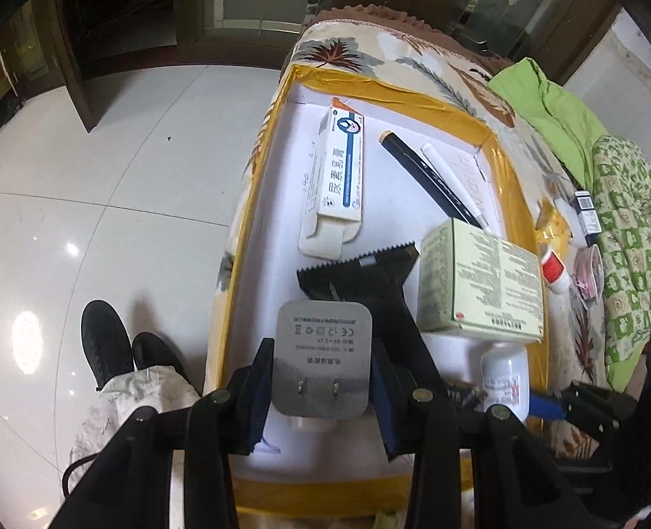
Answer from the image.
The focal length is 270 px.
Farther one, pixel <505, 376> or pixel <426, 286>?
Pixel <426, 286>.
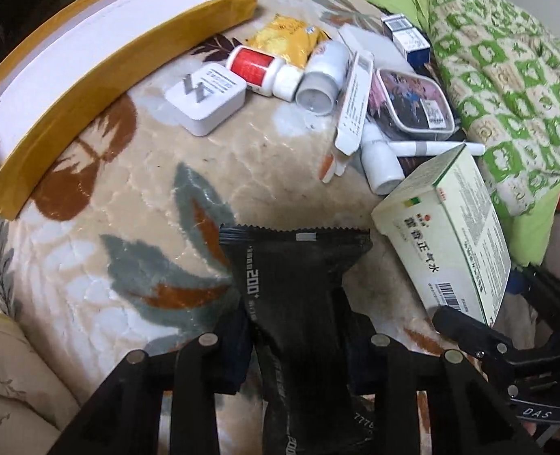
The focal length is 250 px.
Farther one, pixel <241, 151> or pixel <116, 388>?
Pixel <241, 151>.
